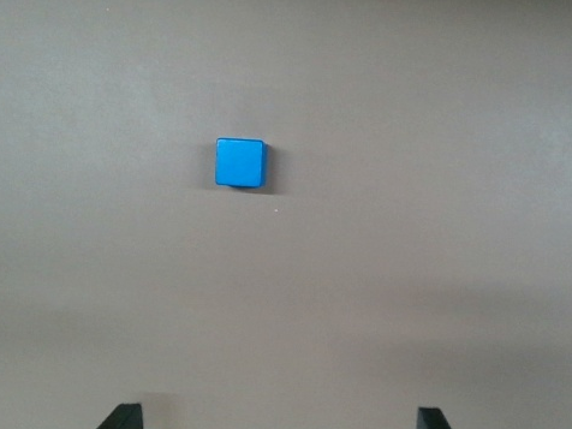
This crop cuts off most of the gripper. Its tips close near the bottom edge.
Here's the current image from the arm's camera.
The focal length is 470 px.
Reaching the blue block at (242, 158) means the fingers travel 2.5 inches left, 4.6 inches up and 13.7 inches forward.
